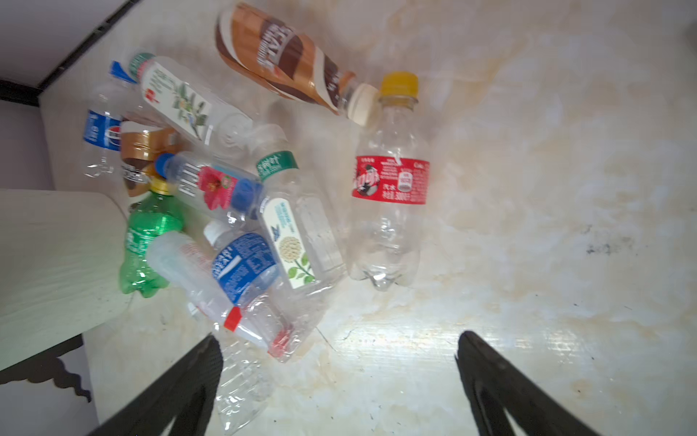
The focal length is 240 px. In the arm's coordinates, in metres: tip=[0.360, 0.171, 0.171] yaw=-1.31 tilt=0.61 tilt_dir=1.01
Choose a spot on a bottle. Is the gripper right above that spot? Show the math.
Bottle: pixel (390, 182)
Where the gripper would land: (395, 269)
Gap right in the image ≈ 0.000 m
Gap up in the image ≈ 0.064 m
Image right, in the arm's axes = (cos(yaw), sin(yaw)) = (cos(-1.31), sin(-1.31)) = (0.258, -0.966)
Image up, in the arm's axes = (-sin(yaw), cos(yaw)) = (0.966, 0.258)
Move = gap right × image right + gap up × image up = 0.000 × (0.258, -0.966) + 0.064 × (0.966, 0.258) = (0.062, 0.017) m
New position = tip + move = (0.360, 0.171) + (0.062, 0.017) = (0.422, 0.188) m
Distance to move = √(0.062² + 0.017²) = 0.064 m
Lined up (within 0.02 m)? 0.064 ≥ 0.02, so no
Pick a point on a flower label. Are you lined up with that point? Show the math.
Flower label: pixel (277, 214)
Where the gripper would land: (395, 269)
Gap right in the image ≈ -0.103 m
Gap up in the image ≈ 0.040 m
Image right, in the arm's axes = (cos(yaw), sin(yaw)) = (cos(-1.31), sin(-1.31)) = (0.258, -0.966)
Image up, in the arm's axes = (-sin(yaw), cos(yaw)) = (0.966, 0.258)
Move = gap right × image right + gap up × image up = -0.103 × (0.258, -0.966) + 0.040 × (0.966, 0.258) = (0.012, 0.110) m
New position = tip + move = (0.360, 0.171) + (0.012, 0.110) = (0.372, 0.281) m
Distance to move = √(0.012² + 0.110²) = 0.111 m
Lined up (within 0.02 m)? 0.111 ≥ 0.02, so no
